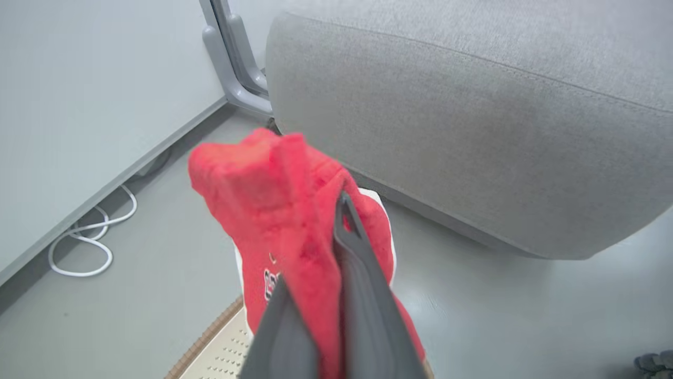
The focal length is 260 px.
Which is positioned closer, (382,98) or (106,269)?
(382,98)

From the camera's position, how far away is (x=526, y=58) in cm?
24.1

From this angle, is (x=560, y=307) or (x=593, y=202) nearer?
(x=593, y=202)

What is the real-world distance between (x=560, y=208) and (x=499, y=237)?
9.6 cm

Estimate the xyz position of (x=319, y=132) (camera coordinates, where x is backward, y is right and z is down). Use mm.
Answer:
(-425, -29, -81)

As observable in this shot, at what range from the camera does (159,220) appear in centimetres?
53.5

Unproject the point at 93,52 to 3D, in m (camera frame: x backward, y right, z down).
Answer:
(-0.398, -0.402, -0.212)

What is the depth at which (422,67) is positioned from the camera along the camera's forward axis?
27.8 cm

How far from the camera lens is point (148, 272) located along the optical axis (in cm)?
46.9

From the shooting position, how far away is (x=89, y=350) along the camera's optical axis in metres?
0.39

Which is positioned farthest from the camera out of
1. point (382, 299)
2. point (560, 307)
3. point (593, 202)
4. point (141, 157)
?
point (141, 157)

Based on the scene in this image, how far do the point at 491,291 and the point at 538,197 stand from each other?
0.22m

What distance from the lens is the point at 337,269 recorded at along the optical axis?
6.9 centimetres

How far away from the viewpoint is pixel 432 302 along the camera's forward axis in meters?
0.42

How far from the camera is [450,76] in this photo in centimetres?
26.8

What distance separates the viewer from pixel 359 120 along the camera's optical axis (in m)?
0.36

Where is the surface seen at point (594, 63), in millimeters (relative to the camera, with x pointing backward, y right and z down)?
(-224, 238, -109)

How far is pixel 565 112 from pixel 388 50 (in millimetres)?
187

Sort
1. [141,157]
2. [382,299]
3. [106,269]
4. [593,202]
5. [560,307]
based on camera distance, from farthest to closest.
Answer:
[141,157] → [106,269] → [560,307] → [593,202] → [382,299]

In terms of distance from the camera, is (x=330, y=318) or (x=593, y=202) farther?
(x=593, y=202)

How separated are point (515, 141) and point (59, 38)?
0.64m

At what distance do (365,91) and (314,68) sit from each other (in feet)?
0.27

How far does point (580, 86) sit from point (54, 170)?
2.414 ft
